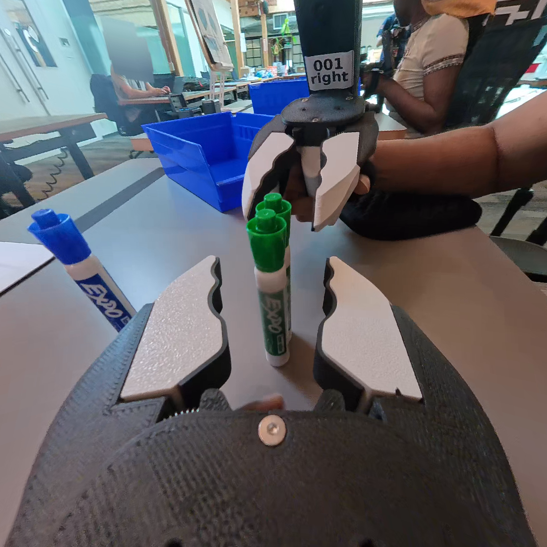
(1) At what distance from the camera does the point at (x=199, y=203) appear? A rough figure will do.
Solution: The camera is 41 centimetres from the point at (x=199, y=203).
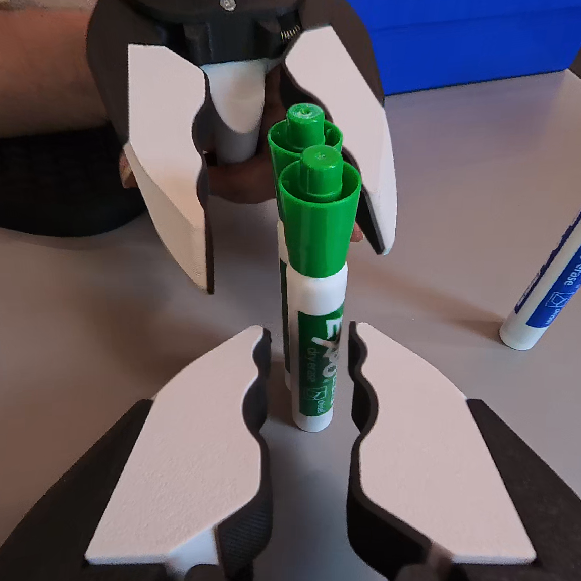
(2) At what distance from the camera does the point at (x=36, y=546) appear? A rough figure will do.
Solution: The camera is 6 centimetres from the point at (x=36, y=546).
